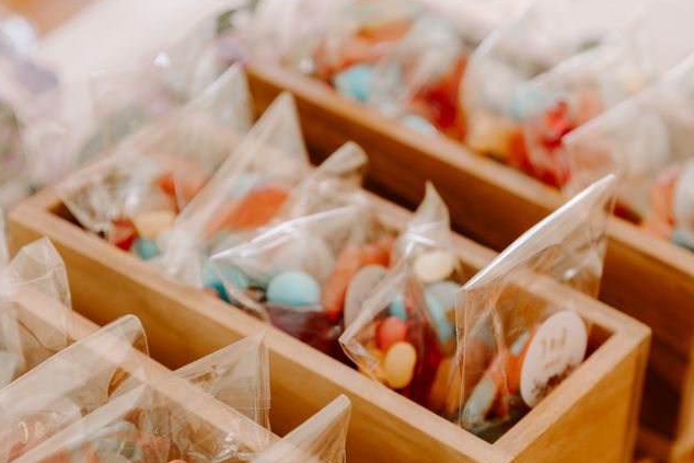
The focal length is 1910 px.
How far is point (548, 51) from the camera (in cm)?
95.3
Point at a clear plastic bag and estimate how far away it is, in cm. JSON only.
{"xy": [142, 454], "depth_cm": 71.1}
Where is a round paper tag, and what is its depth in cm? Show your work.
Pixel: (552, 355)
Endpoints: (524, 402), (576, 314)
Size in the image = √((576 − 524)² + (402 − 314)²) = 102 px
True size ≈ 4.0 cm
Depth = focal length × true size / size in the image = 1910 × 4.0 / 102 = 74.9 cm
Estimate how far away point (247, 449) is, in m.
0.71
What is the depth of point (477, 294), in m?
0.74
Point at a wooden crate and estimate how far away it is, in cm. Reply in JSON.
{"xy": [409, 440], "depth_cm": 73.2}
